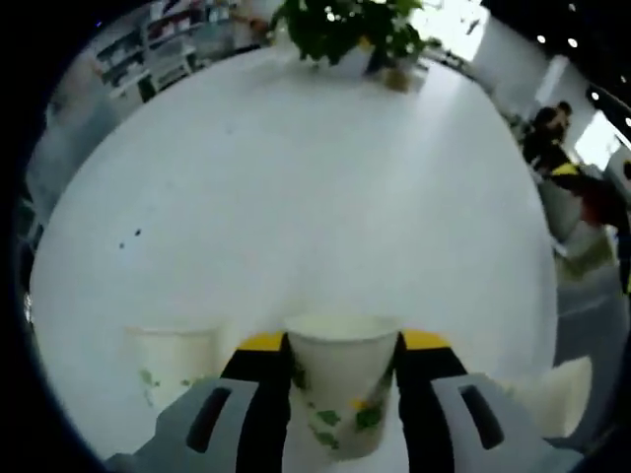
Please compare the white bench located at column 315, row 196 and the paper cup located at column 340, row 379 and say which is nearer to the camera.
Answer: paper cup
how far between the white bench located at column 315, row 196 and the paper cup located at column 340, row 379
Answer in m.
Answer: 0.176
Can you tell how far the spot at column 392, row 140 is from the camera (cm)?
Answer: 28.8
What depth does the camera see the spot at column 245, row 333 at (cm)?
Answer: 14.3
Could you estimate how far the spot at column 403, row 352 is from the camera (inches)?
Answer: 3.3
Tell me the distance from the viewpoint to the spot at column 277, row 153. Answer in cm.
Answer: 24.2
